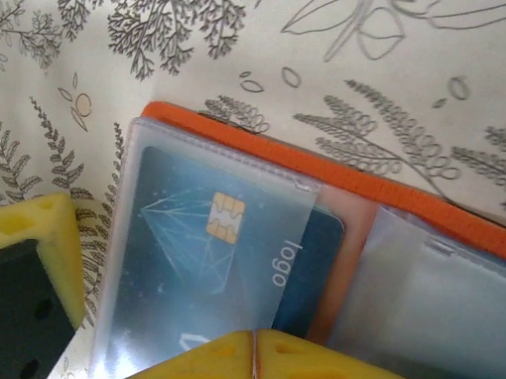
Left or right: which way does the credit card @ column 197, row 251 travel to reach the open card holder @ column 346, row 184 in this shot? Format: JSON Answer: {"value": "right"}
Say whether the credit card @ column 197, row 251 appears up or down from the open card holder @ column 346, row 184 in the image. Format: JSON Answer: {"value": "down"}
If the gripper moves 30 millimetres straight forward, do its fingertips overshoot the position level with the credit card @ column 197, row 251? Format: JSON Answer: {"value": true}
